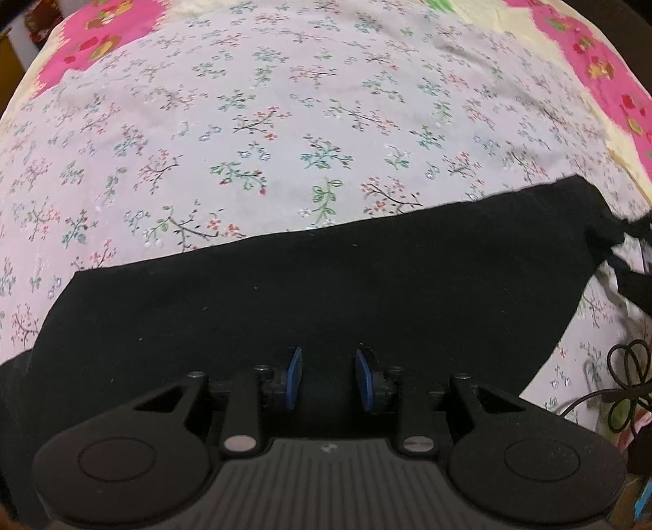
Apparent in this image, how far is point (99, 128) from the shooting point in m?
0.251

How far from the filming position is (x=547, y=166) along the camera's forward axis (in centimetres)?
31.1

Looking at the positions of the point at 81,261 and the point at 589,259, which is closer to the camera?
the point at 81,261

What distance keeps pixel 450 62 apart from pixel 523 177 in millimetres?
246

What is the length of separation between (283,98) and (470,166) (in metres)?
0.215

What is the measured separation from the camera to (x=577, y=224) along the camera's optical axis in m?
0.271

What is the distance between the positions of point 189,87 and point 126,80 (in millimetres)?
121

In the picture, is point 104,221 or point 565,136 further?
point 565,136

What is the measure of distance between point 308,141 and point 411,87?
181 millimetres

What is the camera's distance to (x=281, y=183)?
0.804 ft

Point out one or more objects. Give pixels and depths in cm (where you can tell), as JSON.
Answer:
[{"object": "floral bedsheet", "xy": [285, 122], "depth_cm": 27.2}, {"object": "black pants", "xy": [326, 294]}]

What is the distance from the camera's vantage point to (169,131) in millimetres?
255

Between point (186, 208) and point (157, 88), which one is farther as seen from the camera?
point (157, 88)

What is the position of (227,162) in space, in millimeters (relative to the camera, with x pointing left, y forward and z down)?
(90, 247, -107)

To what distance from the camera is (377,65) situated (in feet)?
1.085

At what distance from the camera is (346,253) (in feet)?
0.577

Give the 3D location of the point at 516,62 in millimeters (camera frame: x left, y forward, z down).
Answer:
(-363, 387, -427)

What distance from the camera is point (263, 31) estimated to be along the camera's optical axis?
1.091 ft
